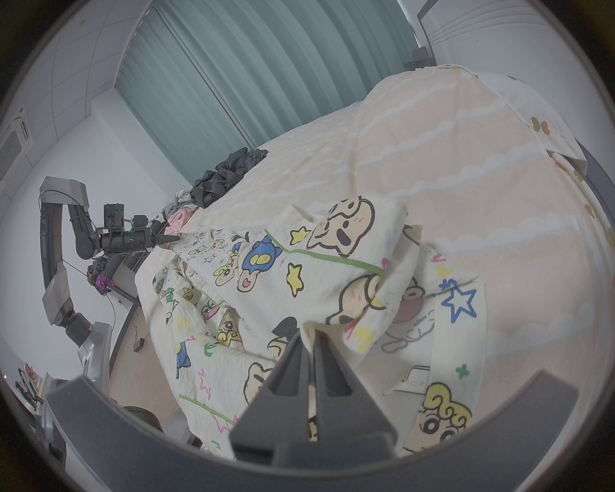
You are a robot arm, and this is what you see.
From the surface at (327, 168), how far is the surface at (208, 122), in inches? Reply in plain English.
It's about 80.9 inches.
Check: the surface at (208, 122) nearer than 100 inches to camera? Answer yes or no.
yes
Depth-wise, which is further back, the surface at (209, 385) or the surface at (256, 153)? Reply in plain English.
Probably the surface at (256, 153).
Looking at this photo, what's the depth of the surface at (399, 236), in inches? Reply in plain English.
Approximately 3.5 inches.
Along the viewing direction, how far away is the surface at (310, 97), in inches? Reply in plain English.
I'd estimate 42.4 inches.
